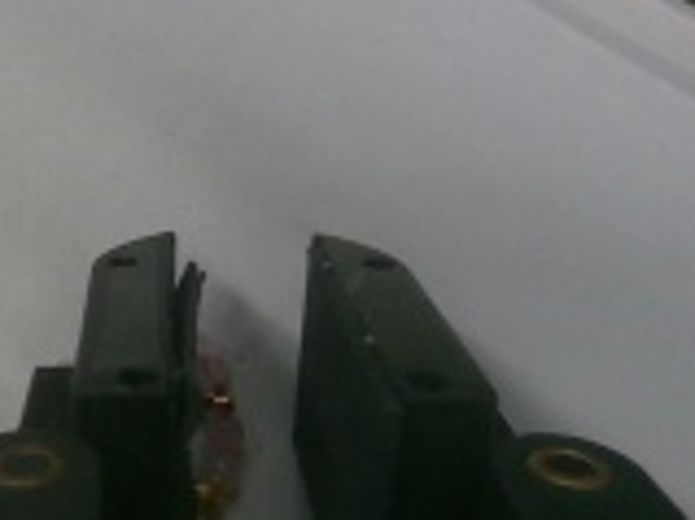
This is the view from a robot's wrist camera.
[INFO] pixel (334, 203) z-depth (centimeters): 12.5
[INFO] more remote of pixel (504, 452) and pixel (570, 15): pixel (570, 15)
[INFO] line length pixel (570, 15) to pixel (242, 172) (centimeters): 5.3
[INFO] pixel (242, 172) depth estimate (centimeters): 12.6
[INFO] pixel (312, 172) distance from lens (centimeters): 12.7
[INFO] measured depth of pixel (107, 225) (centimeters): 12.0
